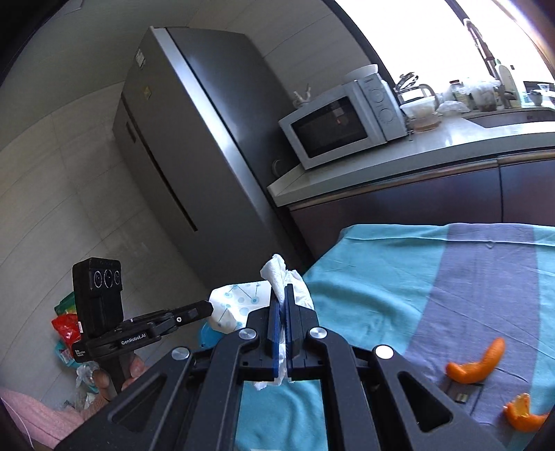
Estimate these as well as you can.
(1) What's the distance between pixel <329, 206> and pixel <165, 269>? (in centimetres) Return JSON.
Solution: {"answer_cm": 123}
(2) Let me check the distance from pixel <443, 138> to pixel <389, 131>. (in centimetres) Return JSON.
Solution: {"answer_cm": 21}
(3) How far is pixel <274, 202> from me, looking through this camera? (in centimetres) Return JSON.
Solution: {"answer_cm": 79}
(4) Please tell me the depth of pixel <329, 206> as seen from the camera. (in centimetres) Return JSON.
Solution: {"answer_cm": 68}
